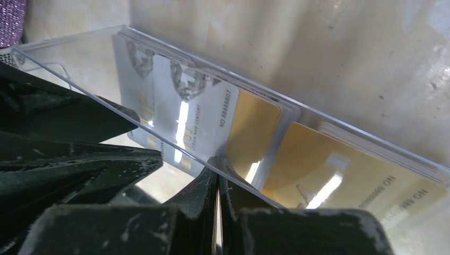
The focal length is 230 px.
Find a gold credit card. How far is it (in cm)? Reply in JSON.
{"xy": [257, 112], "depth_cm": 12.0}
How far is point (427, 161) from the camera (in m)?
0.10
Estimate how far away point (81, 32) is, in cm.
17.0
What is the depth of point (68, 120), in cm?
13.2
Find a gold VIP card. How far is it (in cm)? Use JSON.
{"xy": [325, 175], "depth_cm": 11.3}
